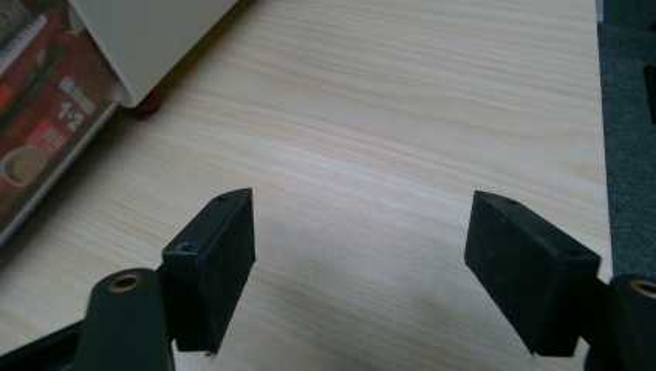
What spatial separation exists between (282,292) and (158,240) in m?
0.052

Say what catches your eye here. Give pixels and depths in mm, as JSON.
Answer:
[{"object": "red packets", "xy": [47, 116], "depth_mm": 112}]

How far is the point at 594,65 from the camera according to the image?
183 millimetres

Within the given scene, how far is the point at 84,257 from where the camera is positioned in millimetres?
124

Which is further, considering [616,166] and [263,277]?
[616,166]

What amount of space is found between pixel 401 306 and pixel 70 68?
0.458ft

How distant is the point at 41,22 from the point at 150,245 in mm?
79

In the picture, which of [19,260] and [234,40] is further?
[234,40]

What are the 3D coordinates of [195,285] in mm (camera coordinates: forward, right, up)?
(65, -25, -19)

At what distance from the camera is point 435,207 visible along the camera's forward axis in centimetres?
13.5

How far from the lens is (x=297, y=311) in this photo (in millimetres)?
113

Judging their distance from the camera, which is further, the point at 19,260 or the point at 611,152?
the point at 611,152

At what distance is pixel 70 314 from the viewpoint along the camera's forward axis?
0.113 meters

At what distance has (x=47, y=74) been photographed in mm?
109

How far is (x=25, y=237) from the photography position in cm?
12.8

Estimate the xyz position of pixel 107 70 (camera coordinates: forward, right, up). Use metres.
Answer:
(0.128, -0.084, 0.044)

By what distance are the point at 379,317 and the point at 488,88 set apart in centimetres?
13.0

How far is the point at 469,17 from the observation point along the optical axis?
0.682ft
